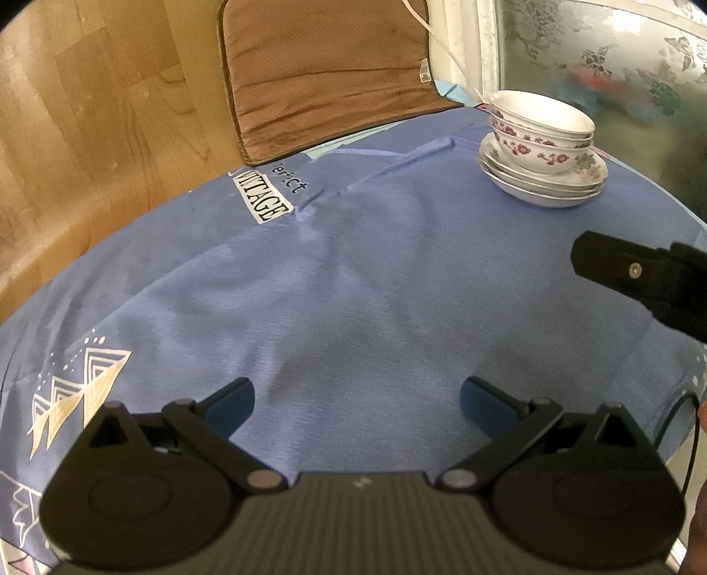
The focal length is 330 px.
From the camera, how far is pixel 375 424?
14.8cm

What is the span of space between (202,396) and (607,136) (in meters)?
0.636

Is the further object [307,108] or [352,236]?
[307,108]

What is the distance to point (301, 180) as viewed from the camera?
0.315 meters

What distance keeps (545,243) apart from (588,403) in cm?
12.7

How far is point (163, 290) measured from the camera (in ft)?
0.757

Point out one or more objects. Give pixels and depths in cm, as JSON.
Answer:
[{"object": "brown cushion", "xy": [327, 74], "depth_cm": 42.8}, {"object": "blue cloth", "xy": [354, 287], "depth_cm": 20.9}]

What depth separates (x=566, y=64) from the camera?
361 mm

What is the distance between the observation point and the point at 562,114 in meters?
0.215

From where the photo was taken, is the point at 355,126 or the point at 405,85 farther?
the point at 405,85

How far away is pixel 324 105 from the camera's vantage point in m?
0.451

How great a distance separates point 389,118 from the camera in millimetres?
420

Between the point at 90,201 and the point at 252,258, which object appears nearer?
the point at 252,258

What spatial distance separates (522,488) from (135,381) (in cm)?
22.1

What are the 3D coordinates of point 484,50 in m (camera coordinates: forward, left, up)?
(0.471, -0.240, 0.495)

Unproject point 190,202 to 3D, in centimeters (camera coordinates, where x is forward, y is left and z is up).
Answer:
(35.6, 21.2, 12.5)

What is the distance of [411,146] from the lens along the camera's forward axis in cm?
32.9

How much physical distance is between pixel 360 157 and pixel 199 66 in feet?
0.976
